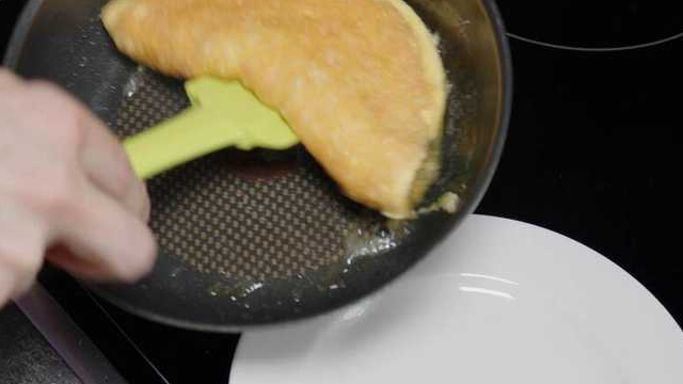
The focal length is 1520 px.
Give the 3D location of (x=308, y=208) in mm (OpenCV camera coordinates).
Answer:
(-17, 8, 790)

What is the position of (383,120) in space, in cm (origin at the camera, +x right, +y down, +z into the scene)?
(2, -4, 78)

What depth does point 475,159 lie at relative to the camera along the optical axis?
78 centimetres

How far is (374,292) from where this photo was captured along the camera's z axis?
731 mm

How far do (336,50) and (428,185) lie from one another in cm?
9

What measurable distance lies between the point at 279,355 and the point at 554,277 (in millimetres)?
150

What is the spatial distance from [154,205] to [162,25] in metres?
0.10

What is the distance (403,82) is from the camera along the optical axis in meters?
0.81

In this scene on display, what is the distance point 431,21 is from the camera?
84 centimetres

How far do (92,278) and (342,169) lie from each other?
0.15 m

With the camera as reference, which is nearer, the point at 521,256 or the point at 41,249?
the point at 41,249

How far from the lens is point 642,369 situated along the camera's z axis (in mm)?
777

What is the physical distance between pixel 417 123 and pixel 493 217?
0.23 feet

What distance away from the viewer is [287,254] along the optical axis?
775 mm

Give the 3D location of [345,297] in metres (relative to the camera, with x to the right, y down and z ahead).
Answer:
(0.00, 0.05, 0.75)

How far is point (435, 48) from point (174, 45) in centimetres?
14

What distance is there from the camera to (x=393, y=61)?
32.2 inches

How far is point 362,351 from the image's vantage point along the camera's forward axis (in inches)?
30.7

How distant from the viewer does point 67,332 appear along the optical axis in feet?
2.49
